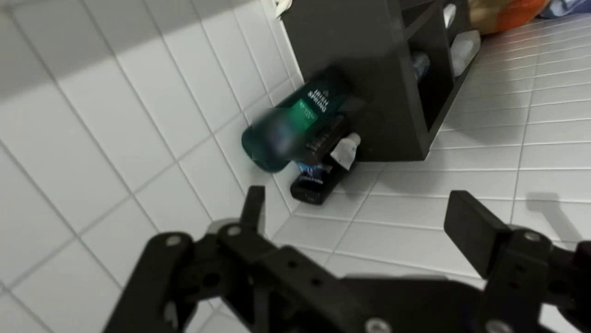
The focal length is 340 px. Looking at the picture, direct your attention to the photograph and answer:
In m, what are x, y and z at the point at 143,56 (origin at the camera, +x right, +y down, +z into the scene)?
(-0.198, -0.143, 0.440)

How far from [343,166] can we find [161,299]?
1.917 feet

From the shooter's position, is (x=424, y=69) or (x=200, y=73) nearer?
(x=200, y=73)

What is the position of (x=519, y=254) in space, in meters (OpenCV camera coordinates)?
(0.065, 0.025, 0.098)

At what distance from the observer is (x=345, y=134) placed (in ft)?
2.281

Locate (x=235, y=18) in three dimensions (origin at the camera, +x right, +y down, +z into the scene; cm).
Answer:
(-10.1, -24.7, 56.2)

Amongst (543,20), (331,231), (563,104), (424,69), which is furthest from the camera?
(543,20)

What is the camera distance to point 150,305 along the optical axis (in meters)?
0.082

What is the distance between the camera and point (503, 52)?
97.5 cm

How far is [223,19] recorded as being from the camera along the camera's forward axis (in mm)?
542

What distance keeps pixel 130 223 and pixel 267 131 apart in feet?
0.777

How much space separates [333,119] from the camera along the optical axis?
26.34 inches

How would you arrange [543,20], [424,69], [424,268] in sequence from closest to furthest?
1. [424,268]
2. [424,69]
3. [543,20]

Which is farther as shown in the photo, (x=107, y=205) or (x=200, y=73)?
(x=200, y=73)

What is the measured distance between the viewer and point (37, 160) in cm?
35.4

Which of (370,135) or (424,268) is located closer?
(424,268)

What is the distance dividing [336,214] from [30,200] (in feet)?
1.475

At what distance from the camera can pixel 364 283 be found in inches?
3.63

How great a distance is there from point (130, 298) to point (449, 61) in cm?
87.8

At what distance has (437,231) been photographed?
50.4 centimetres

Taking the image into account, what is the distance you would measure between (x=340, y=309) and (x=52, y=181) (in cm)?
39.9

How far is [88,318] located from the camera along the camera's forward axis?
0.392 metres

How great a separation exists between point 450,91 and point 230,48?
0.552 m
